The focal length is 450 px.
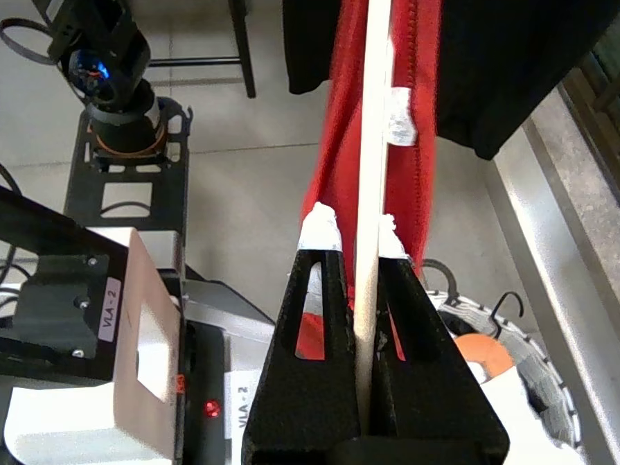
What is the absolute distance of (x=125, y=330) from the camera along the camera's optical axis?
0.306m

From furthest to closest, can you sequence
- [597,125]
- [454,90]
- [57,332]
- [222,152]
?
[222,152] → [597,125] → [454,90] → [57,332]

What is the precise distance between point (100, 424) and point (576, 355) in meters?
0.980

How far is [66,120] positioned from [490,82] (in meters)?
1.208

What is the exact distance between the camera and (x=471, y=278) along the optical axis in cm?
105.9

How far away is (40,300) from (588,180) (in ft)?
3.097

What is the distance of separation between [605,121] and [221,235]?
0.893 m

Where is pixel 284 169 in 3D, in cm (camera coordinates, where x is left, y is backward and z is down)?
(7.2, -124.2, -17.3)

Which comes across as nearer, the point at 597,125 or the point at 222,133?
the point at 597,125

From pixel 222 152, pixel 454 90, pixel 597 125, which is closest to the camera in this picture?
pixel 454 90

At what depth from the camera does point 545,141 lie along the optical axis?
0.960 meters

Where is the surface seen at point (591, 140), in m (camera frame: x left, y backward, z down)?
(-0.576, -0.916, -0.188)

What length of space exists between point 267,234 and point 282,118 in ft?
1.302

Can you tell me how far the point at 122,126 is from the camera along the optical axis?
572 mm

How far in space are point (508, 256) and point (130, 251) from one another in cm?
98.4

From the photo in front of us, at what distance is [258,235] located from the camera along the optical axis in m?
1.137

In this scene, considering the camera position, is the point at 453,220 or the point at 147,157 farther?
the point at 453,220

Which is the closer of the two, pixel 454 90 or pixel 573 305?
pixel 454 90

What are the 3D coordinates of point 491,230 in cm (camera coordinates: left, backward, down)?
(-45.4, -112.3, -0.5)

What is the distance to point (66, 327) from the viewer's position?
265 millimetres

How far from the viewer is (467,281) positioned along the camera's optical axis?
3.470 feet

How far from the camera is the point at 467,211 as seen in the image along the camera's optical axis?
45.34 inches

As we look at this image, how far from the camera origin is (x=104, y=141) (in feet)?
1.974
